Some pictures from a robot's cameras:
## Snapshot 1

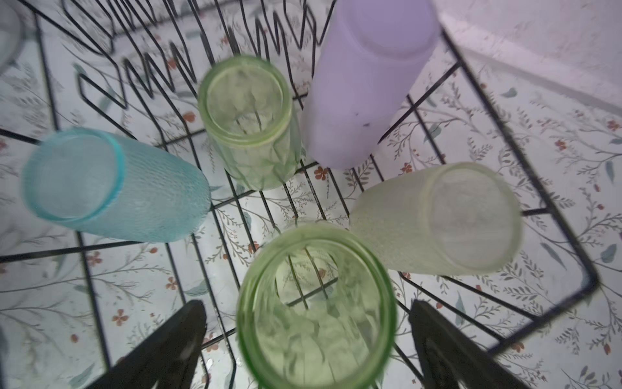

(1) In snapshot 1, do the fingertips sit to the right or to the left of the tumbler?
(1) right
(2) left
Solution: (1) right
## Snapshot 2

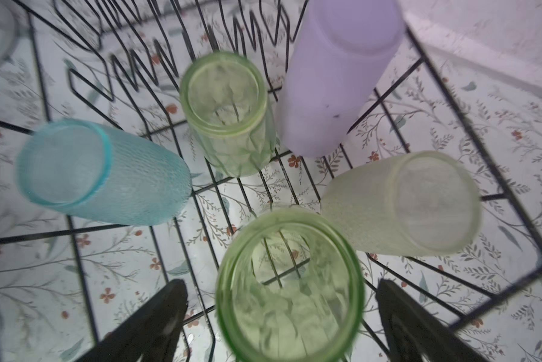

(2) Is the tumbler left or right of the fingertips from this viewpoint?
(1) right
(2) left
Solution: (2) left
